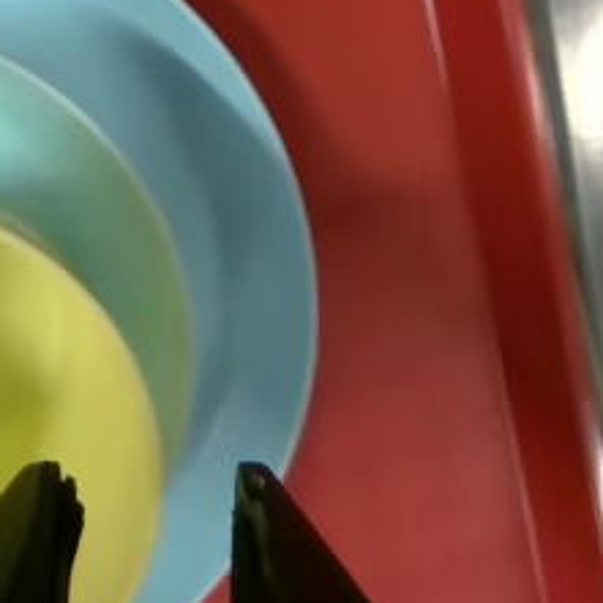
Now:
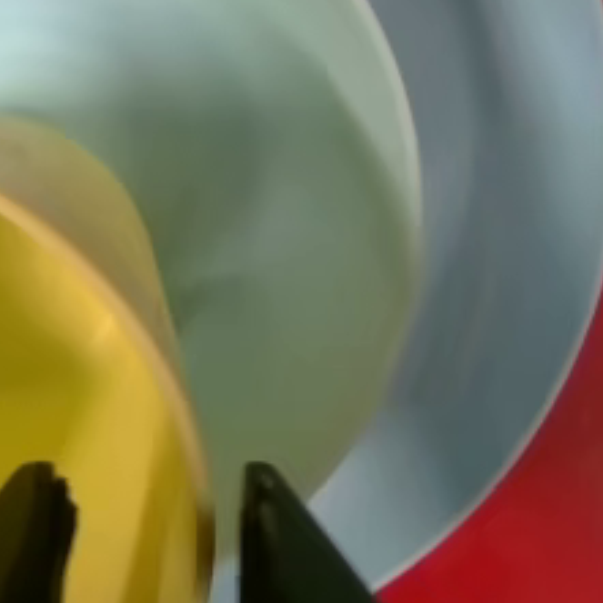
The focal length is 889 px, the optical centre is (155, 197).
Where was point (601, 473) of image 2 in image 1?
[344, 525]
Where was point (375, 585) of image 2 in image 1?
out of view
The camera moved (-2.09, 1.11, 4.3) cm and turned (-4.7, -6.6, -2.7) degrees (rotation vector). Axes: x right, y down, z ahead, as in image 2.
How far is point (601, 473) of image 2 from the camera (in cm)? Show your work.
In image 1: (344, 525)
Lens distortion: small
Without the rotation = (344, 525) rotated by (4.7, 6.6, 2.7) degrees = (433, 464)
Parallax in x = 433 - 601 = -168 px
Pixels from centre = 433 - 155 = 278 px
Depth = (focal length * move right - pixels from centre * move ahead) / parallax = (889 * (-2.09) - 278 * 4.3) / (-168) = (-1858.01 - 1195.4) / (-168) = -3053.41 / (-168) = 18.2 cm
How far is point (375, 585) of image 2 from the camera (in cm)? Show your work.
In image 1: out of view, so can't triangulate
Estimated depth ≈ 16.3 cm
